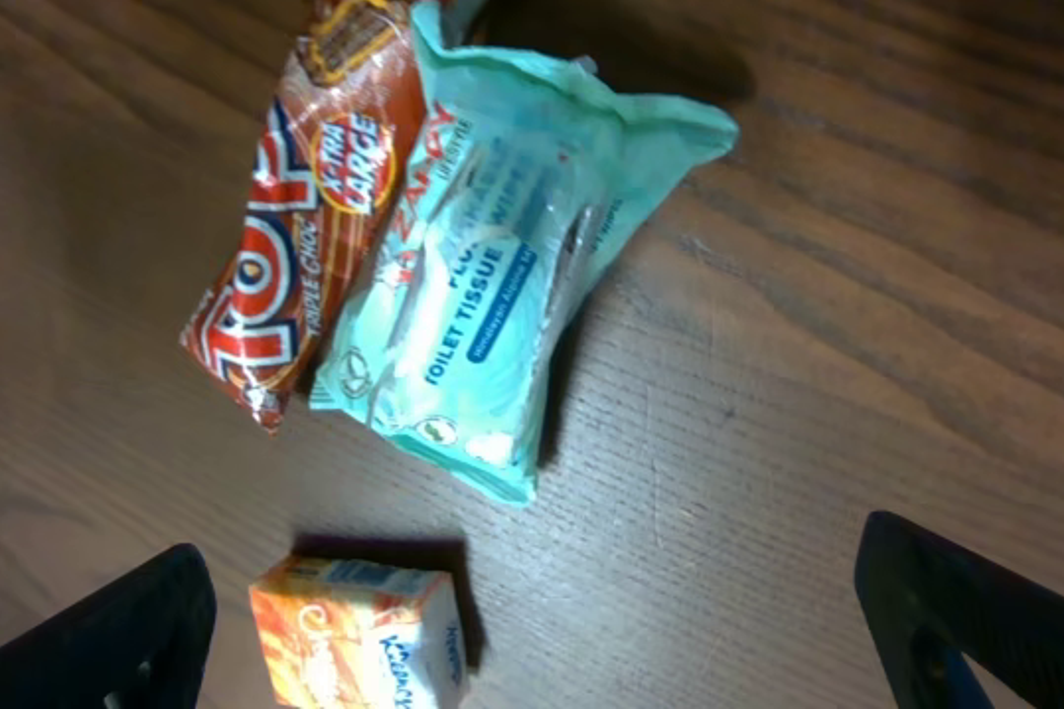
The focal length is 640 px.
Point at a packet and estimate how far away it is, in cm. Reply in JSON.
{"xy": [549, 158], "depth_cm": 14.0}
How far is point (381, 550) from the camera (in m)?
0.239
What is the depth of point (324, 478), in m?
0.238
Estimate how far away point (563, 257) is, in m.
0.141
